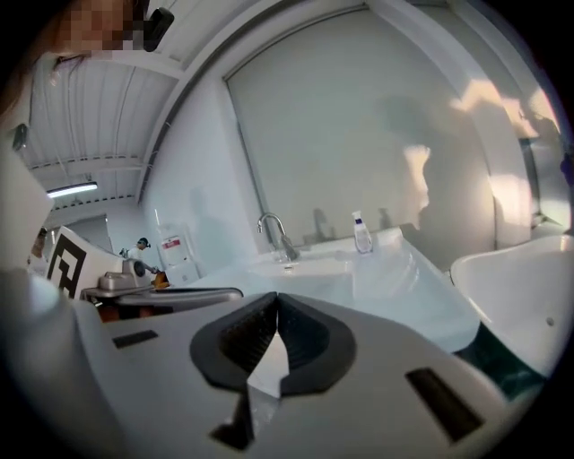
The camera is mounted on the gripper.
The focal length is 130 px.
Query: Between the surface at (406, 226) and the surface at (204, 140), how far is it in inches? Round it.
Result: about 60 inches
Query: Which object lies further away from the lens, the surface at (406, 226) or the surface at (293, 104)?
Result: the surface at (293, 104)
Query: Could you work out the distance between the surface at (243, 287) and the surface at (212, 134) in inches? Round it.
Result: about 44 inches
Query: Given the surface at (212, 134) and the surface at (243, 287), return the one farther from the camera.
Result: the surface at (212, 134)
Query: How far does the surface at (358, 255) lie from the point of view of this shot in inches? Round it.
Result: about 19 inches
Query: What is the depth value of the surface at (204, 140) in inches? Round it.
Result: about 36 inches
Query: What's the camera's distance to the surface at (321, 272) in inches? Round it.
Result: about 21 inches
